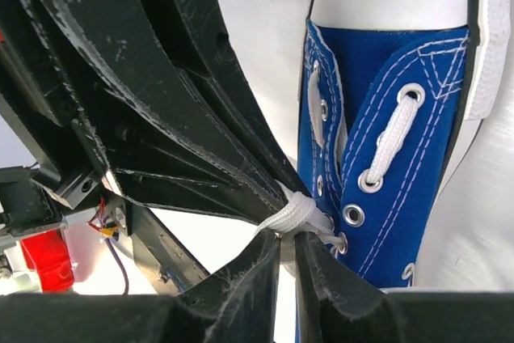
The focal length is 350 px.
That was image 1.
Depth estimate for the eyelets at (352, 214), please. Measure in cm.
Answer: Depth: 14.2 centimeters.
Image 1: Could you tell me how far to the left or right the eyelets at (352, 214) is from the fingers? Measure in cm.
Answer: 2.7 centimeters to the right to line up with the eyelets at (352, 214).
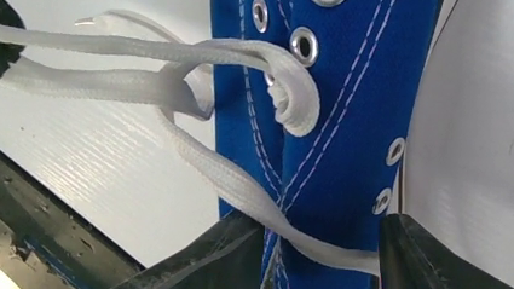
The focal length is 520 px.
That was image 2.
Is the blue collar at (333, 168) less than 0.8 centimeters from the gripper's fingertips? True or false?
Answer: false
